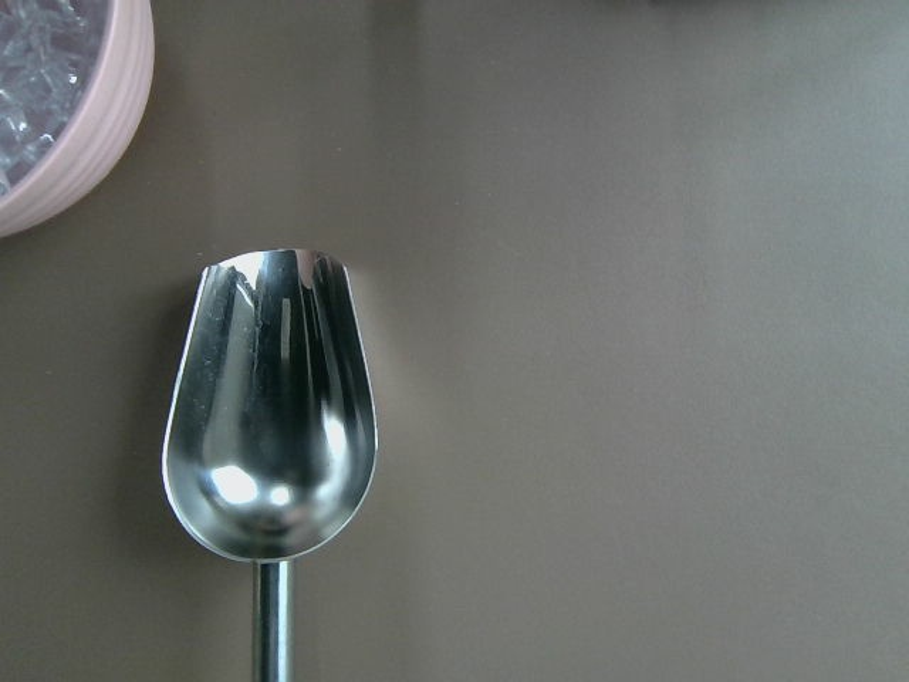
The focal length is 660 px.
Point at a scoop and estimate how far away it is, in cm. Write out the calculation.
Position in the image: (269, 426)
Edge pixels: (164, 441), (370, 485)
Size in pixels = sqrt((370 - 164)^2 + (485 - 441)^2) = 211 px
True size ≈ 9.8 cm
Depth = focal length * true size / size in pixels = 660 * 9.8 / 211 = 30.7 cm
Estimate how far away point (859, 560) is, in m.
0.331
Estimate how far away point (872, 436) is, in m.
0.331
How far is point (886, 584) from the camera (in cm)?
33.1
